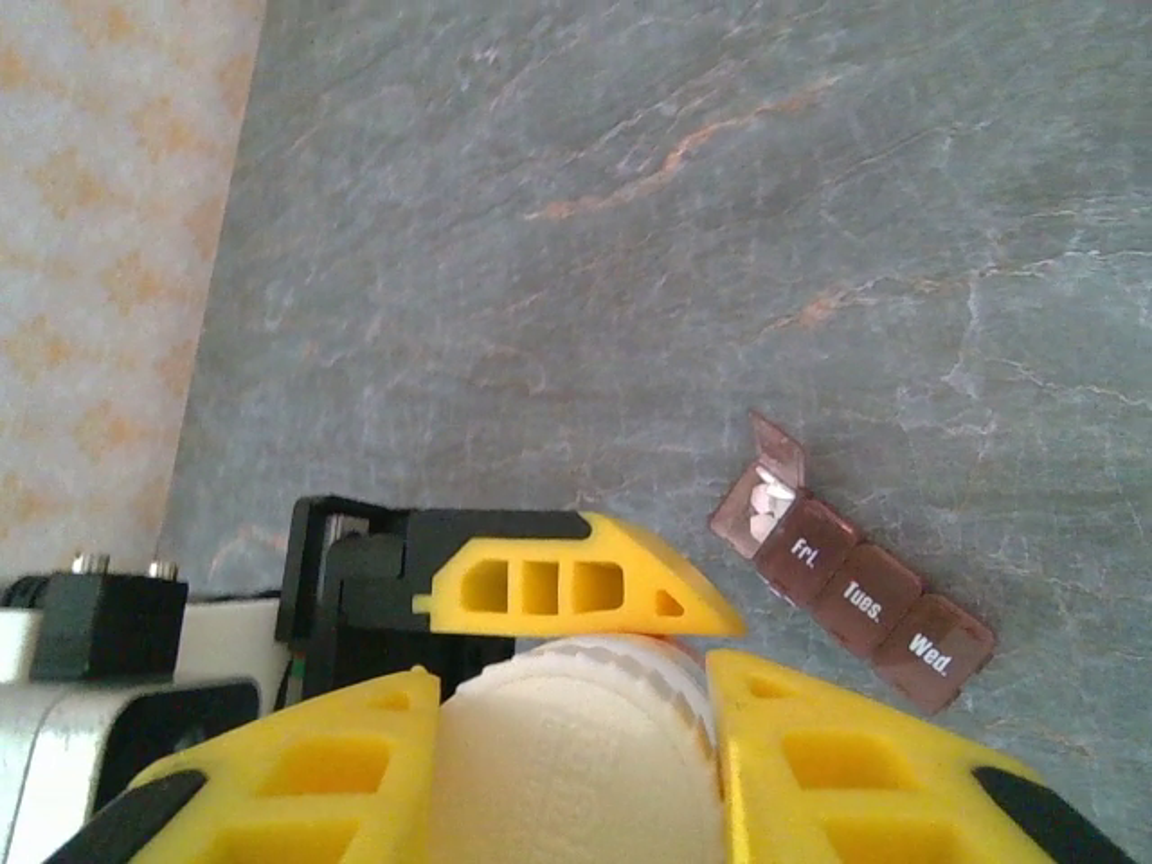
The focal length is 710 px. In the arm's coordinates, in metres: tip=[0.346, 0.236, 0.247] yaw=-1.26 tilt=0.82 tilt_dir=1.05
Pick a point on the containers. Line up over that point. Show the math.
Containers: pixel (850, 580)
Where the gripper would land: (586, 690)
Offset right in the picture ≈ -0.023 m, after correcting for the viewing angle (in raw pixels, the point is right of the landing spot)
Offset up in the picture ≈ -0.004 m
Picture right, in the arm's axes = (cos(yaw), sin(yaw)) = (cos(-1.26), sin(-1.26)) = (0.306, -0.952)
Picture up, in the arm's axes = (-sin(yaw), cos(yaw)) = (0.952, 0.306)
Move = offset right × picture right + offset up × picture up = -0.023 × (0.306, -0.952) + (-0.004) × (0.952, 0.306) = (-0.011, 0.021) m
New position = tip + move = (0.346, 0.236) + (-0.011, 0.021) = (0.335, 0.257) m
Distance to move = √((-0.011)² + 0.021²) = 0.024 m
Already lined up (within 0.02 m)? 0.024 ≥ 0.02, so no
